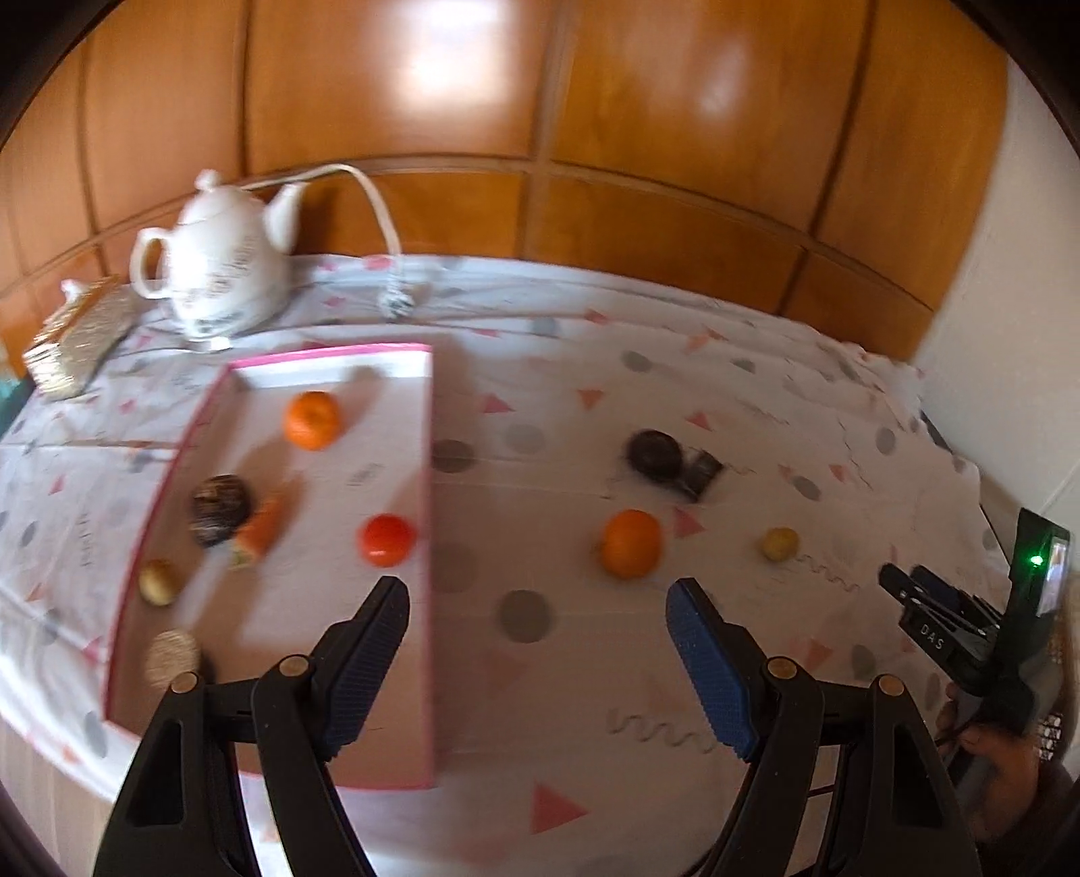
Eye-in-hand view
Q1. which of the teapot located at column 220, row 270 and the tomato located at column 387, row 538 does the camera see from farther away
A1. The teapot

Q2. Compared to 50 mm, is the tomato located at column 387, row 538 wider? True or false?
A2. False

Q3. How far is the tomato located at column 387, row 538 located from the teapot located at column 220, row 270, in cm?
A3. 34.3 cm

